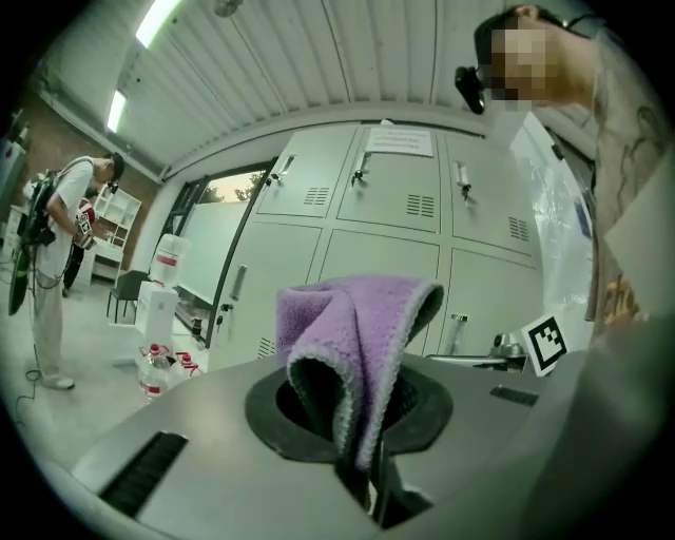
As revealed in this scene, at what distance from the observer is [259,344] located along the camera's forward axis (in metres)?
0.368

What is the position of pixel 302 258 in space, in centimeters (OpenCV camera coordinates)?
(-9.7, -2.4, 39.8)

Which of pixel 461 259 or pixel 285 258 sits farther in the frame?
pixel 285 258

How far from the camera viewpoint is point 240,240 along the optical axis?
0.469 metres

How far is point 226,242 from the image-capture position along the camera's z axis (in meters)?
1.607

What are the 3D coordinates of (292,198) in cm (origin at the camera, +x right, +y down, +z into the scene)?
(-14.8, -21.6, 45.9)

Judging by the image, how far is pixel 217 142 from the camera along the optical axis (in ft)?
5.225

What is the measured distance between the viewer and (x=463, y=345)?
0.265 meters

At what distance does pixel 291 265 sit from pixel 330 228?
139 mm

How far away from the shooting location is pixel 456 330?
27.7 centimetres

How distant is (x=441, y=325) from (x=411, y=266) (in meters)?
0.141

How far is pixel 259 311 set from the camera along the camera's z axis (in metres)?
0.390

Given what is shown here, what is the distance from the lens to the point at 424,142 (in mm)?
408

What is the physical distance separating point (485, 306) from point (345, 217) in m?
0.394

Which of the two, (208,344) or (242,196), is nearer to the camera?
(208,344)

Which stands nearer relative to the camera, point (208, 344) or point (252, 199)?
point (208, 344)

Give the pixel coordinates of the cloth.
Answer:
(354,347)

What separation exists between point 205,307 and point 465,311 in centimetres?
221.2
